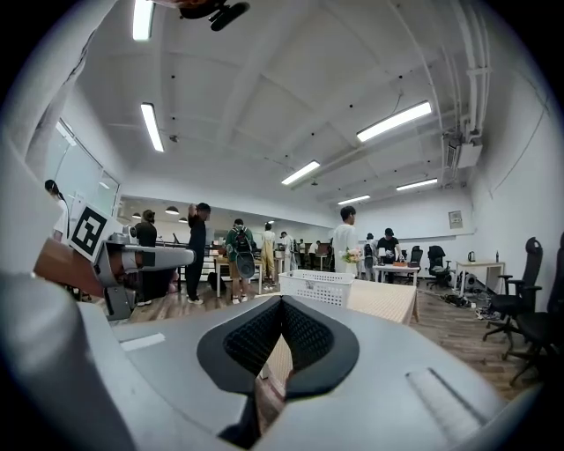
The distance from the camera to the basket at pixel 317,286 comes out to 0.51 m.
The z-distance from the camera to the point at 340,156 is 3.03 m.
Between the point at 256,171 and the point at 328,107, the one closer to the camera is the point at 328,107.
